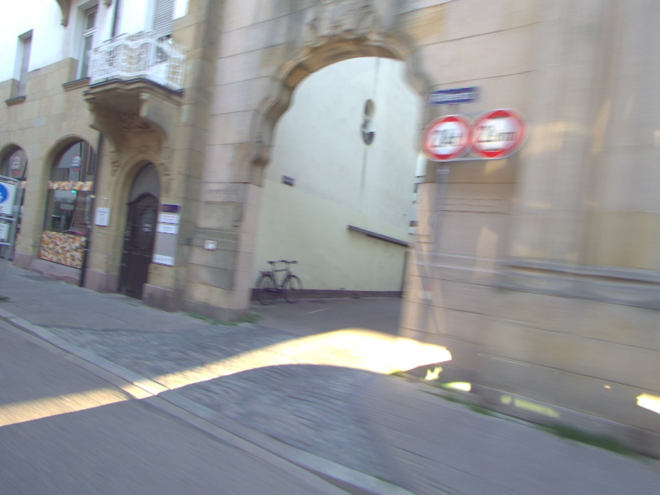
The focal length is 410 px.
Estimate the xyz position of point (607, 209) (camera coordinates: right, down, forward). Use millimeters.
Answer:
(2806, -370, 4233)

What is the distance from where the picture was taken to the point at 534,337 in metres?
4.30

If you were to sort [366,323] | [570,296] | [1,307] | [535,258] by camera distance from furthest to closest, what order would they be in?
[366,323]
[1,307]
[535,258]
[570,296]

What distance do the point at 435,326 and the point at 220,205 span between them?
4704mm

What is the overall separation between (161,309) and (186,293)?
0.54 meters

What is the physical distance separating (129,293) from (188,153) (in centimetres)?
357

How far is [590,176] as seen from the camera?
4402 millimetres

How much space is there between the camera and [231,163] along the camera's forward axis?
7871mm

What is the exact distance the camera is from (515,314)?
443cm

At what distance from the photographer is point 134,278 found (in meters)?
9.12

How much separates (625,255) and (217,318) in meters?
6.15

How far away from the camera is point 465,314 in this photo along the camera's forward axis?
17.0 ft

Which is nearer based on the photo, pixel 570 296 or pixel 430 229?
pixel 570 296

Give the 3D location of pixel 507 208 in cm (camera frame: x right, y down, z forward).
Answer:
(220, -46, 515)

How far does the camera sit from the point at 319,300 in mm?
12244

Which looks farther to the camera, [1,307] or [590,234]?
[1,307]

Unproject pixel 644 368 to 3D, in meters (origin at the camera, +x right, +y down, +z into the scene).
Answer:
(2.88, 1.07, 3.81)

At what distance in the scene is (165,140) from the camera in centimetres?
817

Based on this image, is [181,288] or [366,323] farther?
[366,323]

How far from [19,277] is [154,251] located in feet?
16.6

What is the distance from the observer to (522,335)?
172 inches

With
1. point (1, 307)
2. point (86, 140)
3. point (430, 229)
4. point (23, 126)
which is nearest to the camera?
point (430, 229)

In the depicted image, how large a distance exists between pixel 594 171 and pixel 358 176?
9667 millimetres
